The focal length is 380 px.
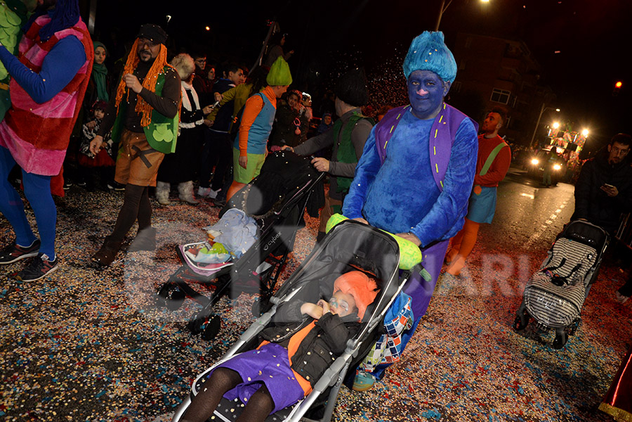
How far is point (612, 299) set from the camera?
604cm

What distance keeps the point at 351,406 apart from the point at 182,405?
4.29 ft

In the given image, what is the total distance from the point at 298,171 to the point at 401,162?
3.39ft

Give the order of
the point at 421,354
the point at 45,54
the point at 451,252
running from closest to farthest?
the point at 45,54 < the point at 421,354 < the point at 451,252

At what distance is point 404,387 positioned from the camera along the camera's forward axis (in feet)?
9.86

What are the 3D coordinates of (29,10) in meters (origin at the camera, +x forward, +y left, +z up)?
(2.86, 2.15, 1.50)

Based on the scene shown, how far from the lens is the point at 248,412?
5.93 feet

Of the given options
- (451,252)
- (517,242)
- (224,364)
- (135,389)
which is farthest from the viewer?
(517,242)

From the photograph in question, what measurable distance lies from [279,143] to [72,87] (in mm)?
4613

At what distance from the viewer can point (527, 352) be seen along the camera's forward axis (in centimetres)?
399

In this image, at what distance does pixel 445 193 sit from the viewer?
228 centimetres

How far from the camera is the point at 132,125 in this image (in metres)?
3.58

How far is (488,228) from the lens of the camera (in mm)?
8859

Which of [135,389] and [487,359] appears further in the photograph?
[487,359]

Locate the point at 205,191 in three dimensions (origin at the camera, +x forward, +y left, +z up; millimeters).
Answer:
(6680, 1933, 337)

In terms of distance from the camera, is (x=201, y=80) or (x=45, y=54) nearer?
(x=45, y=54)

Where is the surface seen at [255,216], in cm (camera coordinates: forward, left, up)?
(323, 51, -5)

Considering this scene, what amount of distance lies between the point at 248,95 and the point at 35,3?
3225 mm

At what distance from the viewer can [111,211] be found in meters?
5.04

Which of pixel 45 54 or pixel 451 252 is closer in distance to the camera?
pixel 45 54

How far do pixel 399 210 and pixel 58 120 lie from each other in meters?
2.67

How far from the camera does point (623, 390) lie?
9.19 feet

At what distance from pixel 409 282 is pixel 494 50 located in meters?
44.5
